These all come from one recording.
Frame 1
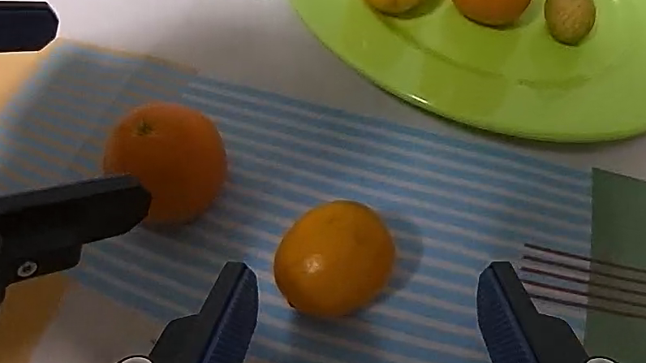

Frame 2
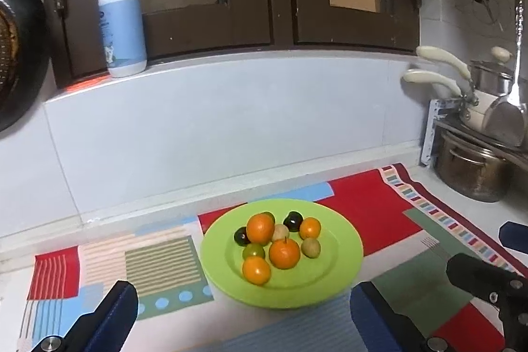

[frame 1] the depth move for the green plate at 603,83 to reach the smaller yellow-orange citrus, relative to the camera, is closer
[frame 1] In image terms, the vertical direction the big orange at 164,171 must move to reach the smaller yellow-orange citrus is down.
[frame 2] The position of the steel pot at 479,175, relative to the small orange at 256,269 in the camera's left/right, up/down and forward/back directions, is 17.6 inches to the right, 5.2 inches up and 3.8 inches forward.
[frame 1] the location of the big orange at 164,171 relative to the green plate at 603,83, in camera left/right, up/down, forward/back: 6.3 inches to the left, 1.3 inches down and 2.3 inches back
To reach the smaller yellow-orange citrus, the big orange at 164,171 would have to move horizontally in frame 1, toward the right.
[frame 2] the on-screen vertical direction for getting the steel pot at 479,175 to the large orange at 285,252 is down
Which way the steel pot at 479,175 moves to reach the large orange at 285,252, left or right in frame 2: left.
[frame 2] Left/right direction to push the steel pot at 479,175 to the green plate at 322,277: left.
